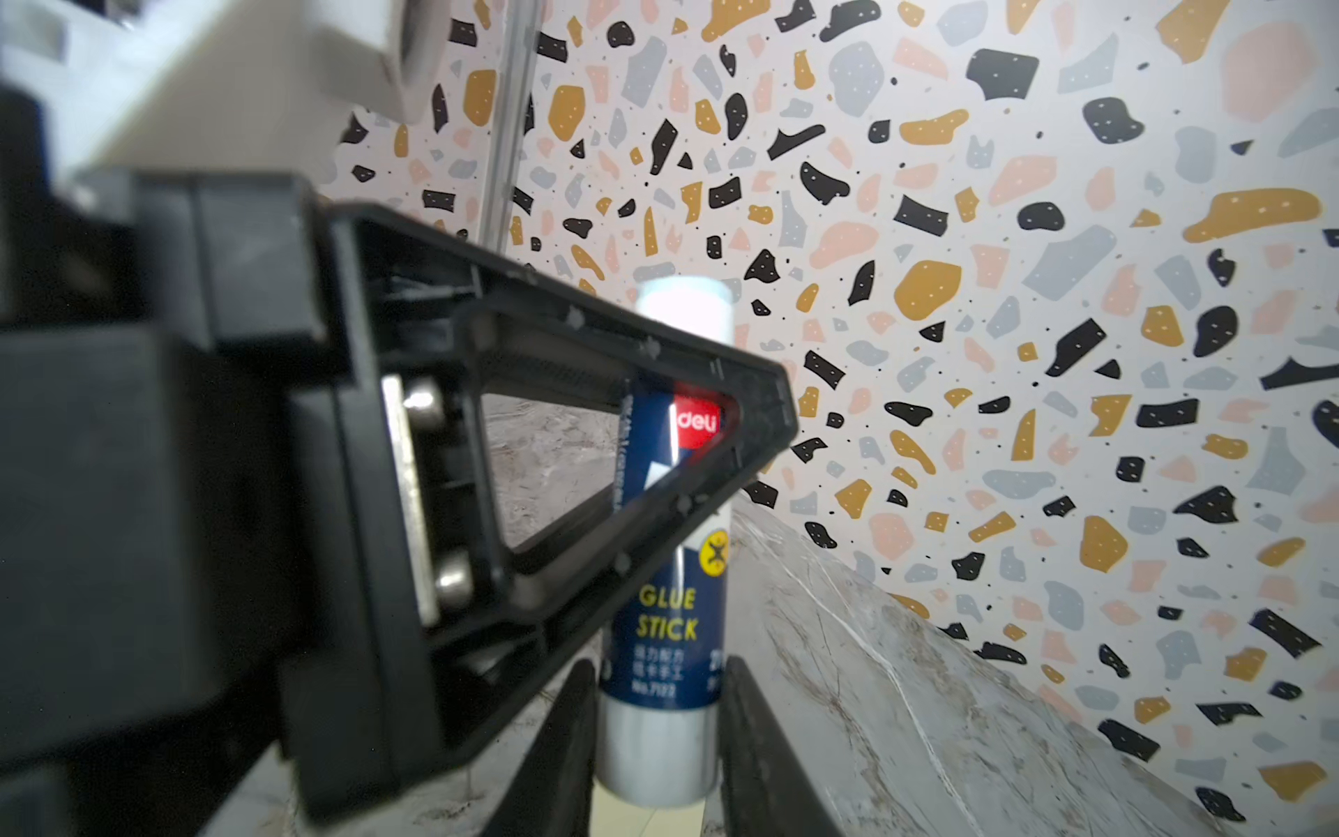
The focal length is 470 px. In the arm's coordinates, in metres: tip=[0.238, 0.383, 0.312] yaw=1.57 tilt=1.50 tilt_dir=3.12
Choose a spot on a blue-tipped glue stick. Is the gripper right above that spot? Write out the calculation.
Blue-tipped glue stick: at (662, 669)
Going straight down, the gripper lands at: (653, 682)
Offset right in the image ≈ -0.002 m
Offset up in the image ≈ -0.005 m, ignoring height (the point only appears above the landing spot because of the viewpoint)
Image right, in the arm's axes = (cos(yaw), sin(yaw)) = (cos(1.57), sin(1.57)) = (0.001, 1.000)
Image up, in the arm's axes = (-sin(yaw), cos(yaw)) = (-1.000, 0.001)
Move = offset right × image right + offset up × image up = -0.002 × (0.001, 1.000) + (-0.005) × (-1.000, 0.001) = (0.005, -0.002) m
New position = tip + move = (0.238, 0.383) + (0.005, -0.002) = (0.243, 0.381) m
Length of the move = √(0.005² + (-0.002)²) = 0.005 m
Lined up (within 0.02 m)? 0.005 < 0.02, so yes
